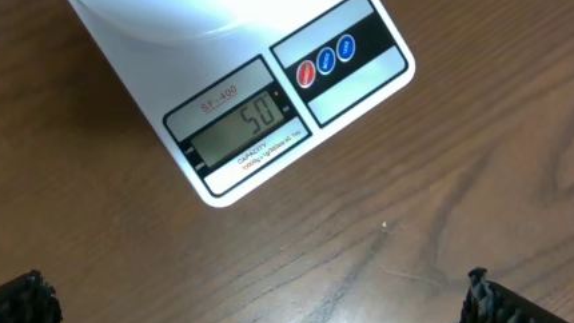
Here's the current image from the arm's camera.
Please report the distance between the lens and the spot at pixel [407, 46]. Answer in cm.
Looks like 28.1 cm.
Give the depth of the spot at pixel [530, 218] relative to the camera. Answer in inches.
I'd estimate 11.1 in.
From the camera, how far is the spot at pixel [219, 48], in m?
Maybe 0.242 m.
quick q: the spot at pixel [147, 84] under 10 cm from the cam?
No
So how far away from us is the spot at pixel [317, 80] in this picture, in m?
Roughly 0.253 m.
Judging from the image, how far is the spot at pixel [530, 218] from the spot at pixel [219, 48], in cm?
About 22.0 cm.
